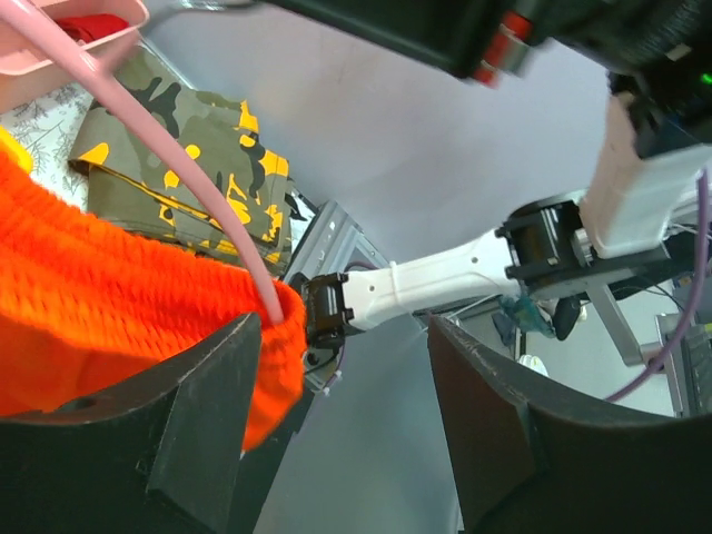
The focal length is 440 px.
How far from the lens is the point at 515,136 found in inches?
24.98

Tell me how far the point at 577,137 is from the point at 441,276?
1.064ft

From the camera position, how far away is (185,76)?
71.2 centimetres

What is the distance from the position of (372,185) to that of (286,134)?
170mm

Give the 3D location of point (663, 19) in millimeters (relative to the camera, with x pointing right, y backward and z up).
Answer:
(122, -167, 97)

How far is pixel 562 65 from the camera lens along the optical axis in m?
0.553

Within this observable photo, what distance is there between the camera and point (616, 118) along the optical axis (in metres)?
0.276

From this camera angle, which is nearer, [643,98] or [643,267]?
[643,98]

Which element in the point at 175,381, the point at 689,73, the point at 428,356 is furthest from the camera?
the point at 428,356

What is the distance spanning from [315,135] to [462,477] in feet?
2.234

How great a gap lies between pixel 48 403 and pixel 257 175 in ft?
1.706

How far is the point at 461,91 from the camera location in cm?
61.3

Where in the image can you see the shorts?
(100, 300)

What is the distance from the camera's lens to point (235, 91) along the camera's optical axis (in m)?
0.708

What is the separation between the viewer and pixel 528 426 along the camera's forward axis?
6.7cm

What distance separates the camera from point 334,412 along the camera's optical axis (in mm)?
649

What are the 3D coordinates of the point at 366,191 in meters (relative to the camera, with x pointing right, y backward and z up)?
(0.034, -0.778, 0.141)

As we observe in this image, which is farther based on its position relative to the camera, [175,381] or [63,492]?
[175,381]
